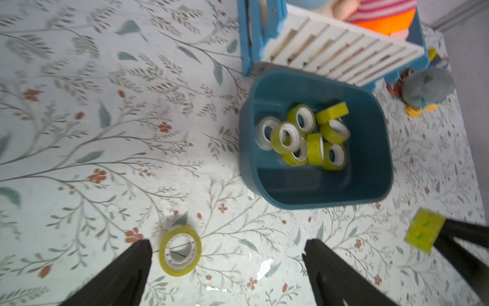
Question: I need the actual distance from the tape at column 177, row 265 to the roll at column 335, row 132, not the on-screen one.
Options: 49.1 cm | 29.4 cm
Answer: 29.4 cm

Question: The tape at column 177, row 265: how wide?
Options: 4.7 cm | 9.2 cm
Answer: 4.7 cm

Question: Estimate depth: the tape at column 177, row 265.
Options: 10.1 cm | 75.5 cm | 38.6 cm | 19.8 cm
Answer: 19.8 cm

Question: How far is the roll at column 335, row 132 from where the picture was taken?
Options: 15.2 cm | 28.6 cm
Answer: 28.6 cm

